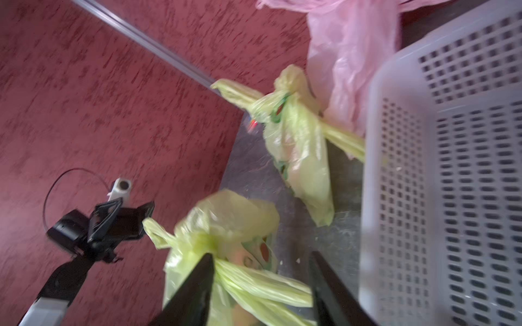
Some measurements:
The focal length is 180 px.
Query: what's the in-plane offset to the bag at pixel (287, 110) from the tool tip's line
Result: 4.1 cm right, 2.8 cm up
Query: What's the approach distance from the fingertips to the bag at pixel (287, 110)?
Result: 20.9 cm
